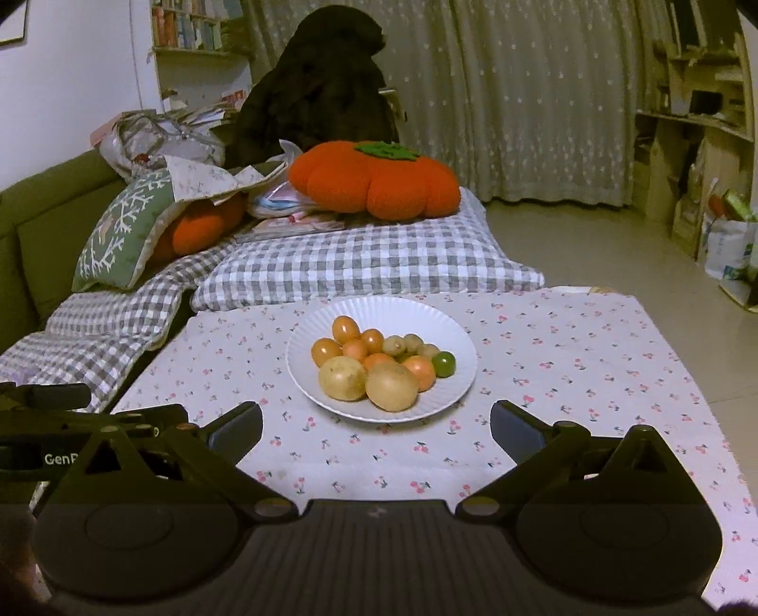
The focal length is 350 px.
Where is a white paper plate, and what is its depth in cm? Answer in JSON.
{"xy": [427, 313], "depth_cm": 45.4}
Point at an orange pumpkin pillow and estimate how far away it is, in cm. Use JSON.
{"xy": [374, 183], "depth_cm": 61.2}
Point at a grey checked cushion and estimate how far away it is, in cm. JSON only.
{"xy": [370, 258], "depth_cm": 56.8}
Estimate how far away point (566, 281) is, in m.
1.271
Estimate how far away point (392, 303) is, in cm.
46.9
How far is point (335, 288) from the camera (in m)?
0.570
